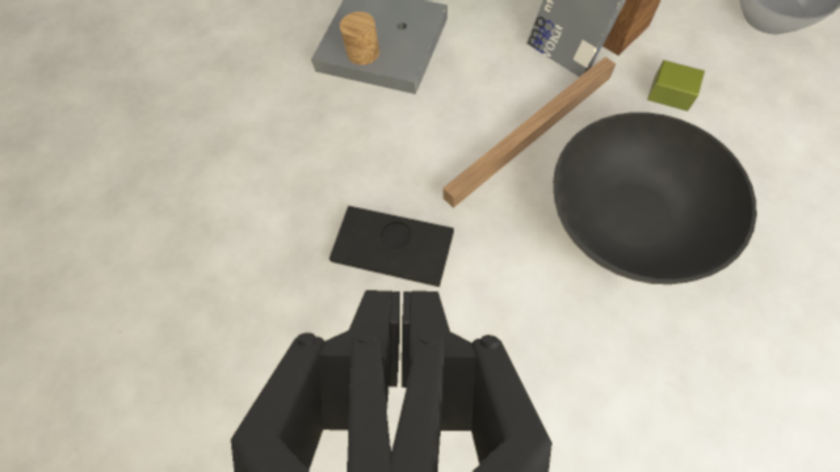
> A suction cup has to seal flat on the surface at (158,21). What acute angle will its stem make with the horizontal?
90 degrees
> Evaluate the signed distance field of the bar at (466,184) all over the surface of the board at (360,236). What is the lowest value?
2.1 cm
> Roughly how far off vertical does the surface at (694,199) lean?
55 degrees
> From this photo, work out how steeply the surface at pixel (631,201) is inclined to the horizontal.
0 degrees
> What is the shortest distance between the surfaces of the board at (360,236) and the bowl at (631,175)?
8.3 cm
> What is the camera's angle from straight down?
25 degrees
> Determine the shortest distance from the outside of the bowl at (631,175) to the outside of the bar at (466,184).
3.9 cm
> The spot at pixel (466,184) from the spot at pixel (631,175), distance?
14.4 cm
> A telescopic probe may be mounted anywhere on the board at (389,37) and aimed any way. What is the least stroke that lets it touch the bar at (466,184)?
10.3 cm
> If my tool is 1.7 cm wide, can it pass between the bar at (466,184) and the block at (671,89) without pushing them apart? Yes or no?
yes
